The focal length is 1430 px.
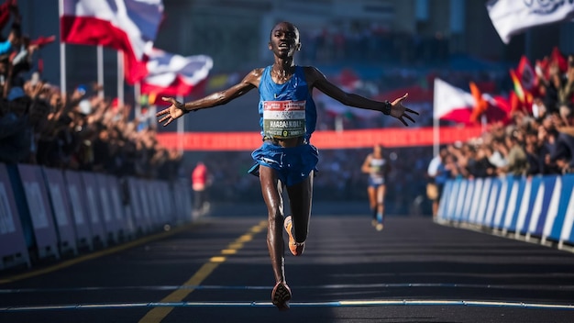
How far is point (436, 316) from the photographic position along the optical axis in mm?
10188

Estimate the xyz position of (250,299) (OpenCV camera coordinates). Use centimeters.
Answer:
(-30, 114, 1187)

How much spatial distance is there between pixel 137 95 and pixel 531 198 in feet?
69.0

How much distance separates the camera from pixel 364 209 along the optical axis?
58.7m

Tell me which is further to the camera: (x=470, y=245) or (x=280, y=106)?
(x=470, y=245)

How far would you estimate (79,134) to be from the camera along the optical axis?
22.6 metres

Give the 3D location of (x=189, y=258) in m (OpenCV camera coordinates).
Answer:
(-1.28, 1.26, 18.72)

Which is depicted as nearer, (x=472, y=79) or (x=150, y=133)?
(x=150, y=133)

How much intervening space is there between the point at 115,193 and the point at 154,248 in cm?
361

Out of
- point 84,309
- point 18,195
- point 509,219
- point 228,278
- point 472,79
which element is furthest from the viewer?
point 472,79

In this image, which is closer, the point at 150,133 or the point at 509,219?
the point at 509,219

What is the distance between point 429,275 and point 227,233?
1480 cm

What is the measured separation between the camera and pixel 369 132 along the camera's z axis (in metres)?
66.2

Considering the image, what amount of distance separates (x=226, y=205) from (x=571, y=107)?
4264 centimetres

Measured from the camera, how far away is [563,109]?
75.5 feet

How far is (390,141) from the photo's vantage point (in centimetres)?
6594

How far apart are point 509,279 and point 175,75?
27.6 meters

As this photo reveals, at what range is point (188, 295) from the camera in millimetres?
12195

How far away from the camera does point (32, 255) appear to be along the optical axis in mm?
18109

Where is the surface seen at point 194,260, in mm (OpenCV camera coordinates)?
(-1172, 1253, 18203)

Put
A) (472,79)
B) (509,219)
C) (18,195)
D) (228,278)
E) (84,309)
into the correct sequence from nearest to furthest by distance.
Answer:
(84,309) < (228,278) < (18,195) < (509,219) < (472,79)

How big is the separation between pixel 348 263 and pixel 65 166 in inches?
243

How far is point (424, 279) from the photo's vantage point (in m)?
14.1
